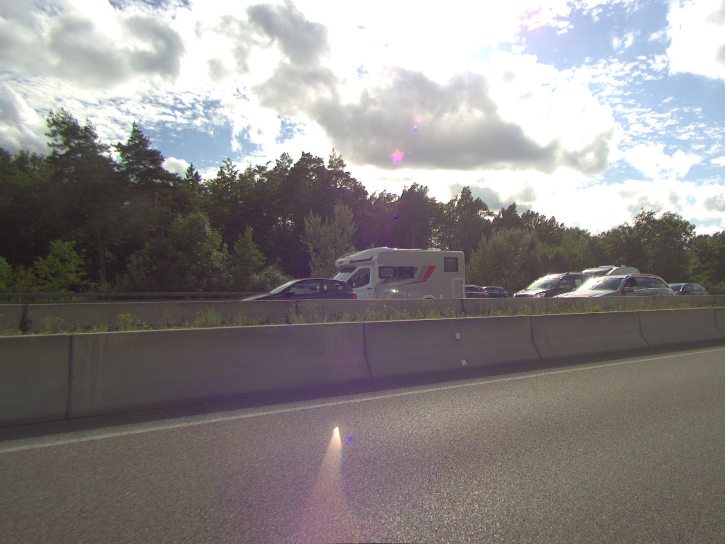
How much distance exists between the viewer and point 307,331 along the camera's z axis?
6.04 m

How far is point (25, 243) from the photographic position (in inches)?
1700

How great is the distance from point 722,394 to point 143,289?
30.8 meters

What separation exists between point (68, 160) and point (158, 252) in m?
18.2

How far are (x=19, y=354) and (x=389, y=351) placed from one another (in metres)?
4.32

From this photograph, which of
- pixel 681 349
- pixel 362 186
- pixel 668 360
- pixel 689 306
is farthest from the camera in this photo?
pixel 362 186

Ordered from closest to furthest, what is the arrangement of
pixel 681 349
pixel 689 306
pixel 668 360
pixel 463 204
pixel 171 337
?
1. pixel 171 337
2. pixel 668 360
3. pixel 681 349
4. pixel 689 306
5. pixel 463 204

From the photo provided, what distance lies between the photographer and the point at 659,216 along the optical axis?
203ft

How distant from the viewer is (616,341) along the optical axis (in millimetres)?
9146

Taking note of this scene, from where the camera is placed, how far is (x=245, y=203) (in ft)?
198

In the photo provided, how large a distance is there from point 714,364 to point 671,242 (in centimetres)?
7120

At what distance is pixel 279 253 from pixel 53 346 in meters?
54.5

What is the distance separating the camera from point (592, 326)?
8.98 meters

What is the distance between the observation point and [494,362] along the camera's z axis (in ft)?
24.1

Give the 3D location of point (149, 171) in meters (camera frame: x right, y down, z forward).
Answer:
(-21.95, -10.01, 47.04)

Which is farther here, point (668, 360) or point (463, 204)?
point (463, 204)

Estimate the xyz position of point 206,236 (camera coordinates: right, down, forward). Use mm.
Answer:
(-11436, -2529, 33374)

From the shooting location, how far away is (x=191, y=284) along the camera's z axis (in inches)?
1237

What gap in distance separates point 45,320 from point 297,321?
308 cm

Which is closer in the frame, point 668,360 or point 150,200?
point 668,360

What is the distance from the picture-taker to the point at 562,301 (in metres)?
10.4

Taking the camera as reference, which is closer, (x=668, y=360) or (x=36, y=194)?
(x=668, y=360)

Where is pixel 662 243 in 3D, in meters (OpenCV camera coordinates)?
(43.31, -3.93, 62.88)
